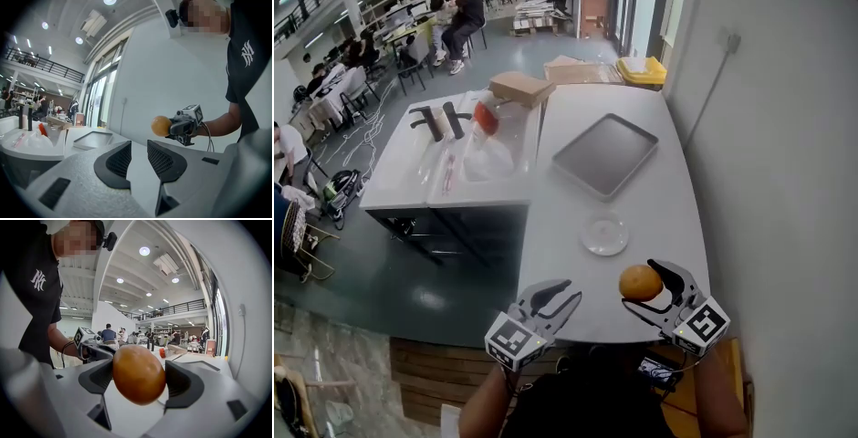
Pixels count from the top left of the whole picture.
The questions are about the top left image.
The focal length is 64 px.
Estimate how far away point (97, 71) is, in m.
3.205
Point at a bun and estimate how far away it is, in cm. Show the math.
Pixel: (160, 126)
Endpoints: (158, 136), (163, 115)
Span in pixels = sqrt((163 - 158)^2 + (136 - 115)^2) = 22 px
Actual span: about 6.3 cm
Depth = focal length * actual span / span in pixels = 64 * 6.3 / 22 = 18.3 cm
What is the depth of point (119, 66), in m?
1.275
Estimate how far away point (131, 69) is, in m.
1.053
